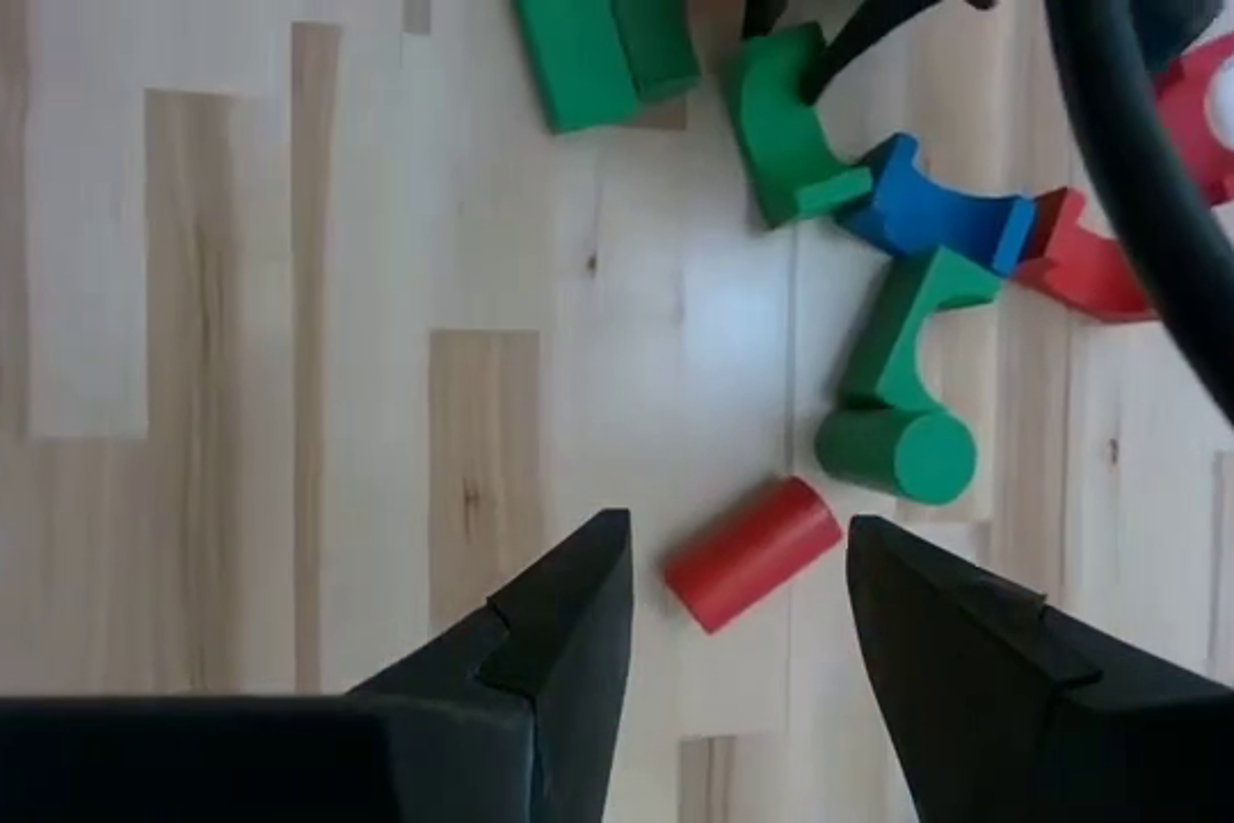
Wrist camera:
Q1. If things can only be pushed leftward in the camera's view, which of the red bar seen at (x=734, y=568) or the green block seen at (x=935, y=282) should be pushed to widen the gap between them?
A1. the red bar

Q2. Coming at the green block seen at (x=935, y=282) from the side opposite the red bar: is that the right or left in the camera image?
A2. right

